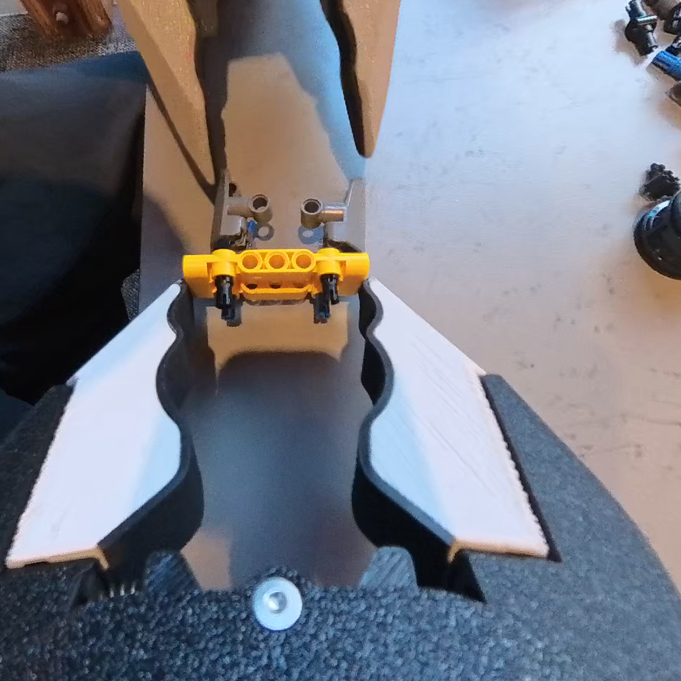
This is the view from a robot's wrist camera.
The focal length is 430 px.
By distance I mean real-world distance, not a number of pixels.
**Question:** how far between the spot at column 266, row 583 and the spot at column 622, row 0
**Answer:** about 27.1 cm

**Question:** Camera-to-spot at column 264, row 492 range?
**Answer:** about 14.3 cm

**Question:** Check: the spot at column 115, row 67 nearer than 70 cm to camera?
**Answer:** yes

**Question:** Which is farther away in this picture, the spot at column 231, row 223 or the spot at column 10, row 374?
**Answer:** the spot at column 10, row 374

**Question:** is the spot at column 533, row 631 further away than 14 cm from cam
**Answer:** no

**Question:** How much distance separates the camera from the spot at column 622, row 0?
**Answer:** about 20.7 cm

